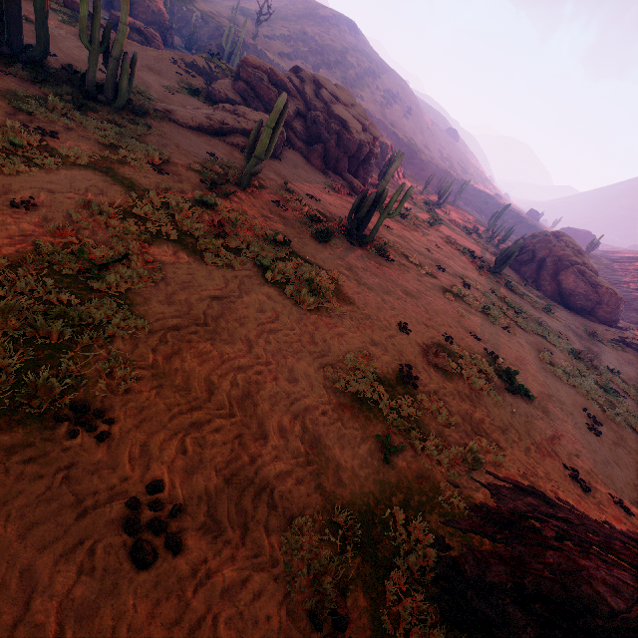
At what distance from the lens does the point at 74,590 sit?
286cm

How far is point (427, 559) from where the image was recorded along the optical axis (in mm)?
4445

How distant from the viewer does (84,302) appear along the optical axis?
5.18 m

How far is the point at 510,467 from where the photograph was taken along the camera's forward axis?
6953 millimetres

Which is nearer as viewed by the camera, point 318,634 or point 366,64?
point 318,634

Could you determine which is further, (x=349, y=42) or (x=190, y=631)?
(x=349, y=42)

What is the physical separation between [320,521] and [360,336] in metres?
4.85

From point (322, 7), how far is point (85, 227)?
3896 inches

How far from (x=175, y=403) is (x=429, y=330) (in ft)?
28.4

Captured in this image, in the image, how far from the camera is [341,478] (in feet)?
16.4

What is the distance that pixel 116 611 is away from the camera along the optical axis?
9.46 ft

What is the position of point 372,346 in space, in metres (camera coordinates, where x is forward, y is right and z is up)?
(8.40, 1.40, -0.72)

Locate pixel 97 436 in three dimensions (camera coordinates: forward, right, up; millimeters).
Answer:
(3820, -2656, -1403)

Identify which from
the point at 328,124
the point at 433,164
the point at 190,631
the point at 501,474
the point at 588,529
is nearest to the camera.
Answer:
the point at 190,631

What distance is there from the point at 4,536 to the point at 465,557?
540 centimetres

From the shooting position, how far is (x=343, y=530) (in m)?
4.38

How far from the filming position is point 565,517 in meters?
5.46

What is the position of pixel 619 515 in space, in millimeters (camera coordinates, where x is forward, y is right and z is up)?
(7590, 7151, -4684)

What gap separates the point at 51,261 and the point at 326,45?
266 ft

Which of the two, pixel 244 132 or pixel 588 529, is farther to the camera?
pixel 244 132

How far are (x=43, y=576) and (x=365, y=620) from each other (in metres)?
3.35

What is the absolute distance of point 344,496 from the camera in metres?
4.78

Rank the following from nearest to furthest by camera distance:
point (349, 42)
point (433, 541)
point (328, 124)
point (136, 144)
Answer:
point (433, 541)
point (136, 144)
point (328, 124)
point (349, 42)
